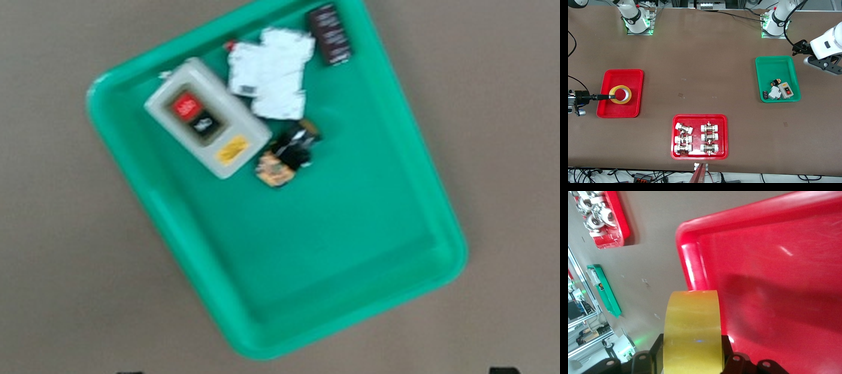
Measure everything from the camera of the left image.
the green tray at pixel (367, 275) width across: 27 cm
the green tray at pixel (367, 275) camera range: 62 cm
